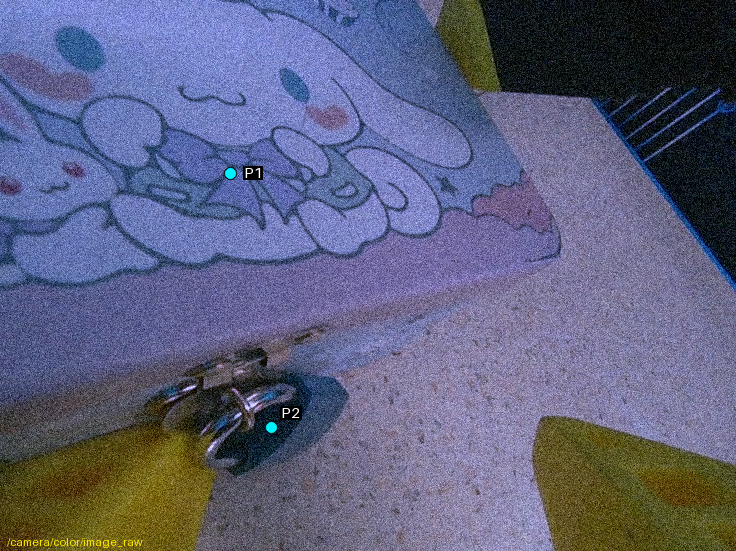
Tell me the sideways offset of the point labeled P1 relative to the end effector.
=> left by 2.0 cm
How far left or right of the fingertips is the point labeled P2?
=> left by 2.0 cm
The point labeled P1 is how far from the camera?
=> 6.2 cm
